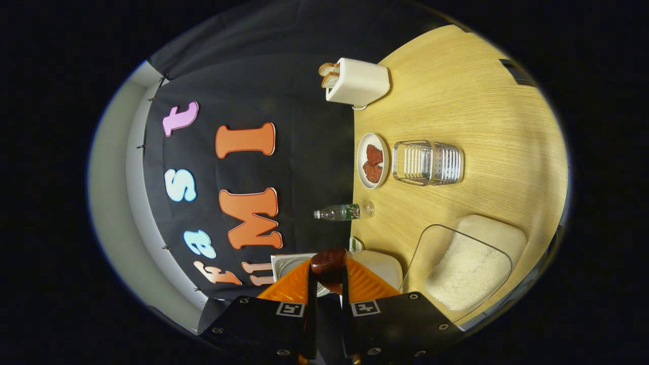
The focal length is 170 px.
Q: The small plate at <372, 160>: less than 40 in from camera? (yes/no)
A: Yes.
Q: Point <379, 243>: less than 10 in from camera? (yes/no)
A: No.
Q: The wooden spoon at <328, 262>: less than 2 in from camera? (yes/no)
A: No.
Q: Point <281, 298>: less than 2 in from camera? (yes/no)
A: No.
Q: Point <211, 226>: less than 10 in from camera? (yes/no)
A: No.
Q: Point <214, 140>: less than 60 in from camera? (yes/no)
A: Yes.
